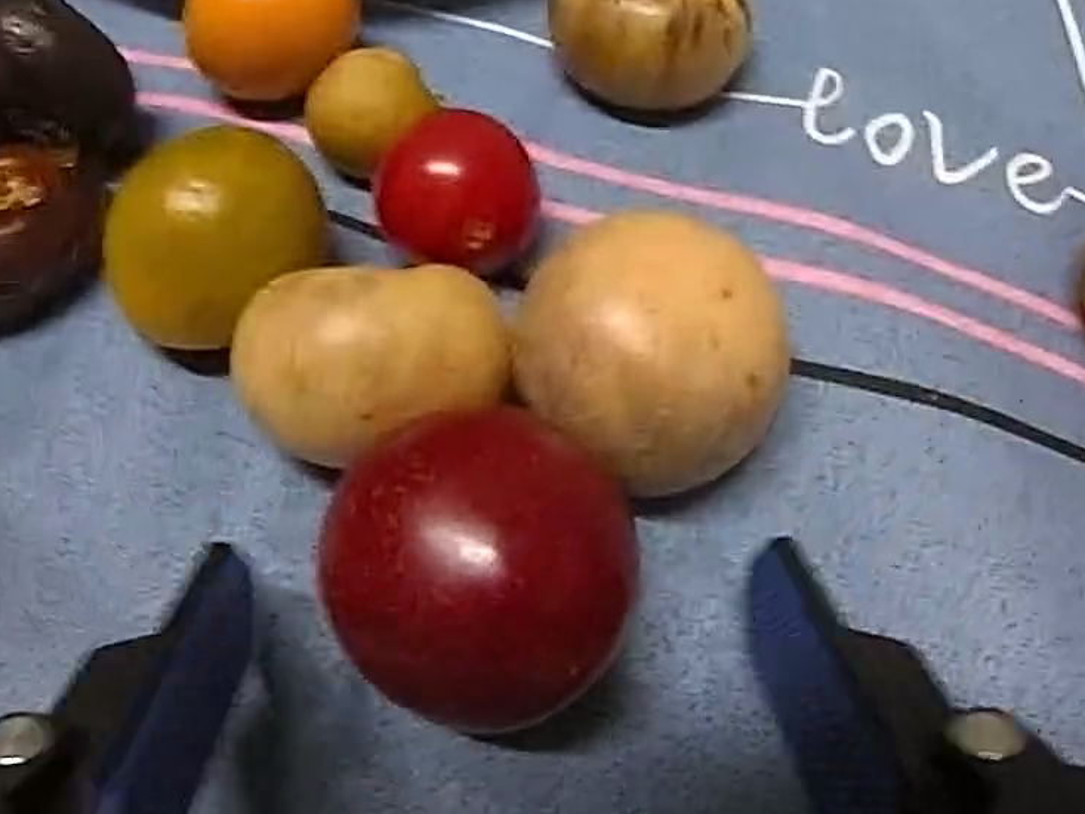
the big red fruit at (480, 557) breadth: 0.040 m
the big red fruit at (480, 557) distance from viewpoint: 0.102 m
